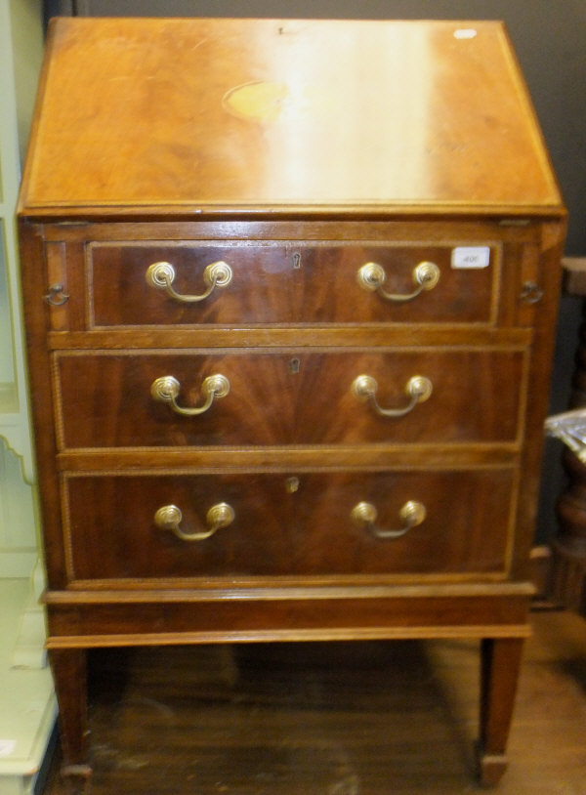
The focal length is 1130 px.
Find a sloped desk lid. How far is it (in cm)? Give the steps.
Location: (282, 120)
Edge pixels: (36, 116), (536, 124)
Size in the image = sqrt((536 - 36)^2 + (124 - 116)^2) = 500 px
Physical size ≈ 74.3 cm
Distance from the camera = focal length * physical size / size in the image = 1130 * 74.3 / 500 = 167.9 cm
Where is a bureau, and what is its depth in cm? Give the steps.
Location: (288, 341)
Edge pixels: (282, 24), (294, 640)
Size in the image = sqrt((294 - 282)^2 + (640 - 24)^2) = 616 px
Physical size ≈ 90.2 cm
Distance from the camera = focal length * physical size / size in the image = 1130 * 90.2 / 616 = 165.5 cm
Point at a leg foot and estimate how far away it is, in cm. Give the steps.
Location: (496, 704)
Edge pixels: (488, 784), (504, 638)
Size in the image = sqrt((504 - 488)^2 + (784 - 638)^2) = 147 px
Physical size ≈ 23.7 cm
Distance from the camera = focal length * physical size / size in the image = 1130 * 23.7 / 147 = 182.2 cm
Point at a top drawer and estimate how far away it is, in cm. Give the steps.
Location: (288, 282)
Edge pixels: (89, 285), (496, 282)
Size in the image = sqrt((496 - 89)^2 + (285 - 282)^2) = 407 px
Physical size ≈ 57.5 cm
Distance from the camera = focal length * physical size / size in the image = 1130 * 57.5 / 407 = 159.6 cm
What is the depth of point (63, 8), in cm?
199.2
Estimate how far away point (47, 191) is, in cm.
155.6
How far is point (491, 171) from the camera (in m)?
1.63
